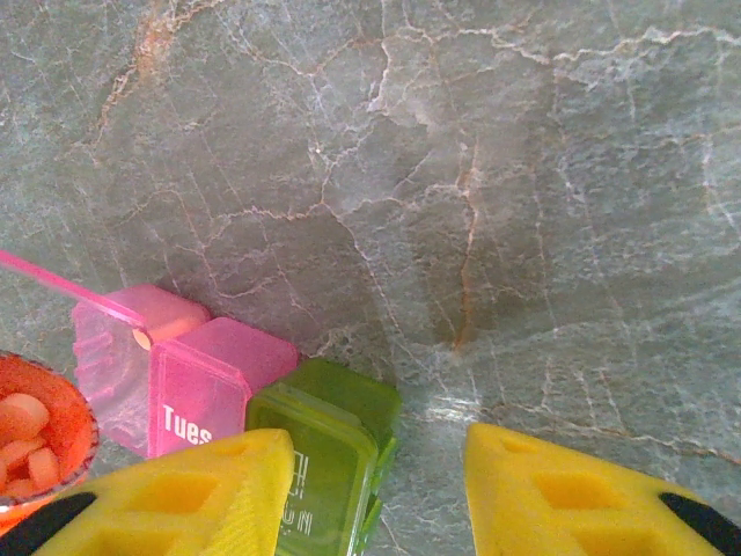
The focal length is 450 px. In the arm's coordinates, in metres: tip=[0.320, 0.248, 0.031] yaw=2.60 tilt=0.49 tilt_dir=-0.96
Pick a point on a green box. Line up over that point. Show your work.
Green box: at (330, 445)
Spot straight below the gripper: (377, 444)
Offset right in the image: about -0.006 m
Offset up in the image: about 0.004 m
Image right, in the arm's axes = (cos(yaw), sin(yaw)) = (cos(2.60), sin(2.60)) = (-0.857, 0.516)
Image up, in the arm's axes = (-sin(yaw), cos(yaw)) = (-0.516, -0.857)
Move = offset right * image right + offset up * image up = -0.006 * (-0.857, 0.516) + 0.004 * (-0.516, -0.857) = (0.003, -0.007) m
Goal = tip + move = (0.320, 0.248) + (0.003, -0.007) = (0.323, 0.241) m
Distance to move = sqrt(0.003^2 + (-0.007)^2) = 0.008 m
Already lined up (within 0.02 m)? 0.008 < 0.02, so yes
